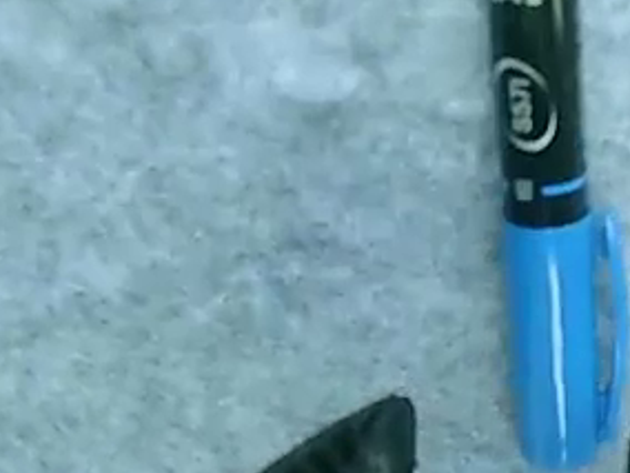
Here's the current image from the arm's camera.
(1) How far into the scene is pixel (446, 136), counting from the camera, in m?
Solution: Estimated at 0.132 m.
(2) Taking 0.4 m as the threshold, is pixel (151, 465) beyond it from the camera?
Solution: No
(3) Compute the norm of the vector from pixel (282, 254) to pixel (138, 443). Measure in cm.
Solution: It's about 4.4 cm.
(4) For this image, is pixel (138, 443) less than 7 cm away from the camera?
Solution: No
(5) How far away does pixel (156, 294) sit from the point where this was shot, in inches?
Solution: 6.0 in.
